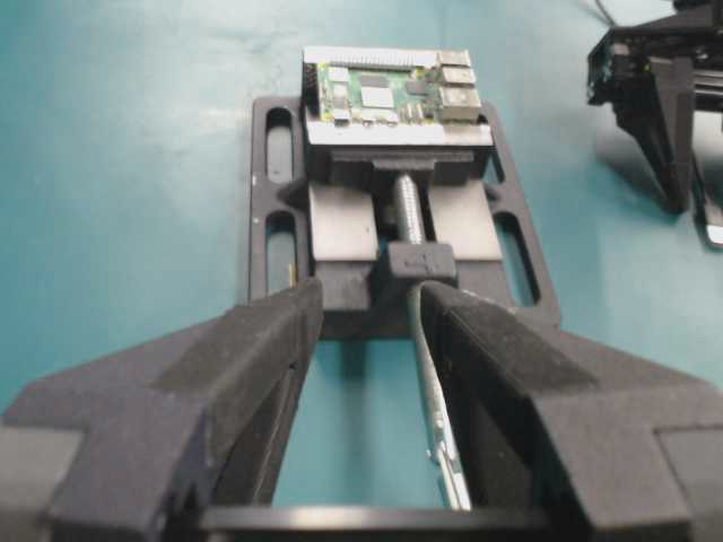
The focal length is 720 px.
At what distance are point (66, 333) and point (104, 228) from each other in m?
0.074

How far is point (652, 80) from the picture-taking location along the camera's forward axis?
0.449 metres

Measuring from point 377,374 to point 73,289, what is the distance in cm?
16.7

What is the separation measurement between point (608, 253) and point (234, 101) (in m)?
0.268

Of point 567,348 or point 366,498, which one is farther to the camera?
point 366,498

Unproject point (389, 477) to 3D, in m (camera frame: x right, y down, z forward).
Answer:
(0.019, 0.099, 0.337)

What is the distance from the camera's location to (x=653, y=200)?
47.8 centimetres

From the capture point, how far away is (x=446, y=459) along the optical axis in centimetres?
29.5

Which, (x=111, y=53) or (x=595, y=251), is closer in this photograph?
(x=595, y=251)

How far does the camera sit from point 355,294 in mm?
362

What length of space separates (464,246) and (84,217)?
21.8 centimetres

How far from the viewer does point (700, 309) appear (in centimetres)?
42.2

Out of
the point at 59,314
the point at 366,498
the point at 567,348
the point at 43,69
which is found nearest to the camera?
the point at 567,348

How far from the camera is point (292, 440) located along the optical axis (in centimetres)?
34.3

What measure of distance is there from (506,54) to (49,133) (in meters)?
0.345

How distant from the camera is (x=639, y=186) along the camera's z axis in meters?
0.485

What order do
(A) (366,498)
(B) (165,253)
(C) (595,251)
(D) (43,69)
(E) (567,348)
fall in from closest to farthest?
1. (E) (567,348)
2. (A) (366,498)
3. (B) (165,253)
4. (C) (595,251)
5. (D) (43,69)

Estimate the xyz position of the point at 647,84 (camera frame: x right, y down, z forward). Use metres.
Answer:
(0.192, -0.117, 0.459)

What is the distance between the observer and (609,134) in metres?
0.517

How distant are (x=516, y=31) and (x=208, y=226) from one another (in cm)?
32.7

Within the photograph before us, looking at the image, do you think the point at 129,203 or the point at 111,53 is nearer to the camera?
the point at 129,203

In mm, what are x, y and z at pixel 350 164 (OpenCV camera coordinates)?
(1, -56, 394)

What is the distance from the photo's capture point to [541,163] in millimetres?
490
